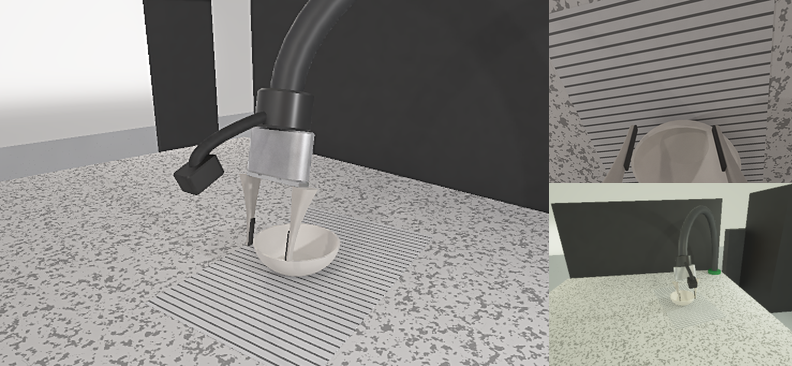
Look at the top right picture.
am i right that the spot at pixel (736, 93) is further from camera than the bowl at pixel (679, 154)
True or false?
false
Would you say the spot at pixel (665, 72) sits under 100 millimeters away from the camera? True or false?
false
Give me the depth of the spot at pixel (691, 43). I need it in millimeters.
Looks like 147 millimeters.
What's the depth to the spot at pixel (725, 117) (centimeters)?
About 17.7 centimeters.
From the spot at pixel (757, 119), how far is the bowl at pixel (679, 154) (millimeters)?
Estimated: 106 millimeters.
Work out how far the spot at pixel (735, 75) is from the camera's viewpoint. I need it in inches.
6.2 inches.
